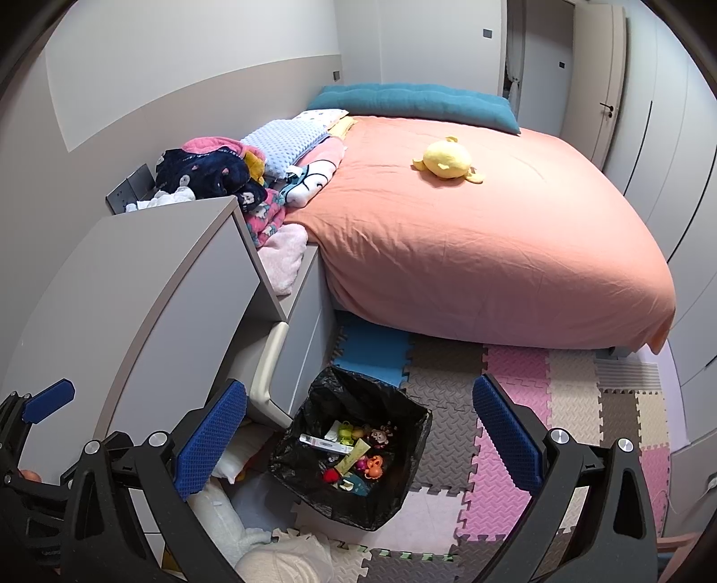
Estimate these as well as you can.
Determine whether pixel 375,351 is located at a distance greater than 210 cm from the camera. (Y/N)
N

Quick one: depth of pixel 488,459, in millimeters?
roughly 729 mm

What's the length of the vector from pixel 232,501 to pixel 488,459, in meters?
roughly 0.876 m

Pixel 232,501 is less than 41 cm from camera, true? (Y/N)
N

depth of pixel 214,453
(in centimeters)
roughly 7.6 cm

